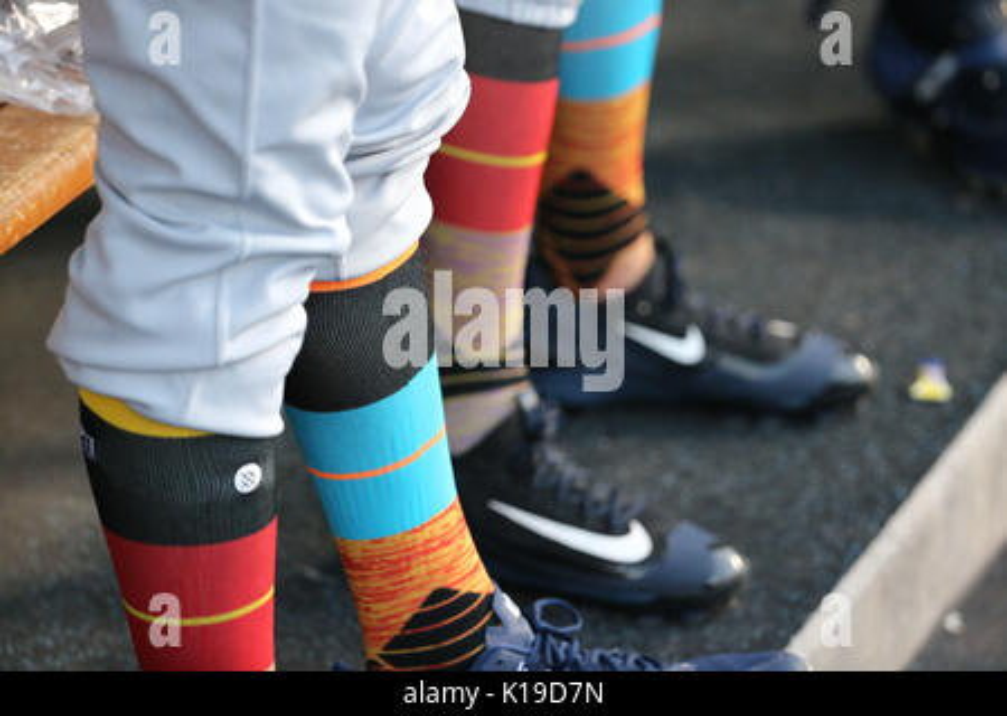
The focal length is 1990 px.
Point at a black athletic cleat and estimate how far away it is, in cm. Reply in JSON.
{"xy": [701, 354], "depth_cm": 173.0}
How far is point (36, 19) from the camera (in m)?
1.324
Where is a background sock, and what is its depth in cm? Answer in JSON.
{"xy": [491, 209], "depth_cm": 141.6}
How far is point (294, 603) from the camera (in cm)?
152.2
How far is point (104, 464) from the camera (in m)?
1.115
